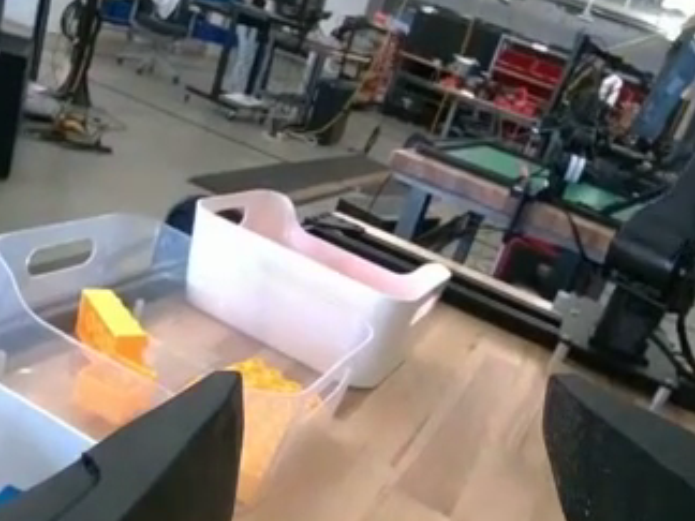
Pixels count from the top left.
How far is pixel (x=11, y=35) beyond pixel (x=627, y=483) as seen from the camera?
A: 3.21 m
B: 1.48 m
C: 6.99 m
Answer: A
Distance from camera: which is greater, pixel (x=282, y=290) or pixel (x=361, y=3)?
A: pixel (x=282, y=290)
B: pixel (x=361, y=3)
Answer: B
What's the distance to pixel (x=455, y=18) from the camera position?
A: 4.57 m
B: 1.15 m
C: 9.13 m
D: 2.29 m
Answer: A
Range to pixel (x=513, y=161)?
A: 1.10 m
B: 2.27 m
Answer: B
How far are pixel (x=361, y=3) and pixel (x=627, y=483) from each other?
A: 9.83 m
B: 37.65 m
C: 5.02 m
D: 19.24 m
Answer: C
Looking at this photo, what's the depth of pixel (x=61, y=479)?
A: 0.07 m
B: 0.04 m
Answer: A
